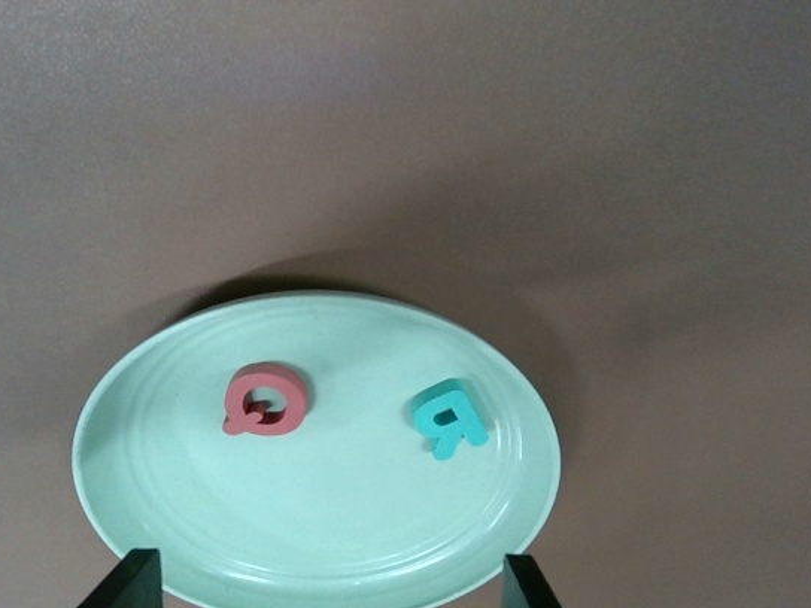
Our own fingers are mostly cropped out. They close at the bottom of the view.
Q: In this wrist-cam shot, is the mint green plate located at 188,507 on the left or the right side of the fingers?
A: left
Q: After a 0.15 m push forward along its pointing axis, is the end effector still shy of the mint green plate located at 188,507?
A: no
